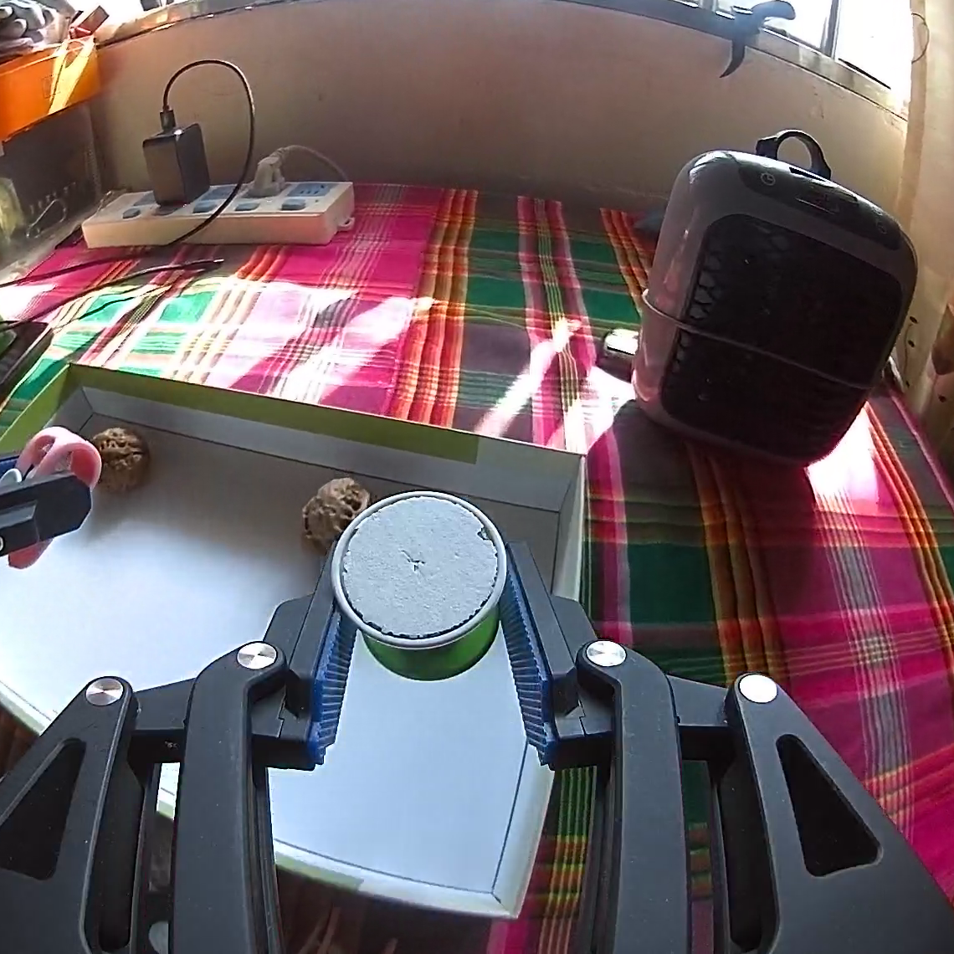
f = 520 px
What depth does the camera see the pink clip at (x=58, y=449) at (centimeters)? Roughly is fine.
The depth is 13 centimeters.
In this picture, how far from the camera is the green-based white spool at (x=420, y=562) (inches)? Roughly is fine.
About 4 inches.
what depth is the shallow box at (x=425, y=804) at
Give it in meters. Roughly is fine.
It's roughly 0.12 meters from the lens.
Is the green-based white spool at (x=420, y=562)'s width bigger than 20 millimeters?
Yes.
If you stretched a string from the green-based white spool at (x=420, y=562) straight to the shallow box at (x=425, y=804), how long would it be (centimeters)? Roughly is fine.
Just about 9 centimeters.
